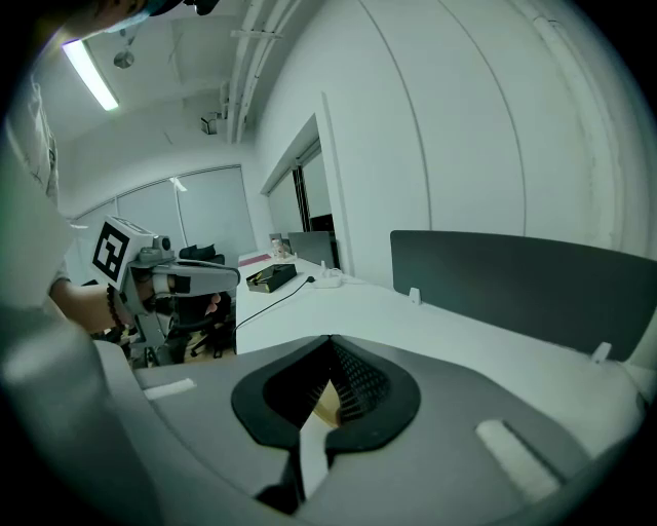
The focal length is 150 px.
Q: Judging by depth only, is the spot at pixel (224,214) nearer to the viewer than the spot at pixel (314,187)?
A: No
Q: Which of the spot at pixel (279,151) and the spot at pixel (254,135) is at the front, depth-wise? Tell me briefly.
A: Looks like the spot at pixel (279,151).
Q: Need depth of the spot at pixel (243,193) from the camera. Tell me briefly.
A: Its depth is about 2.45 m.
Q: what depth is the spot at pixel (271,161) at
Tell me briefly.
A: It's 1.73 m away.
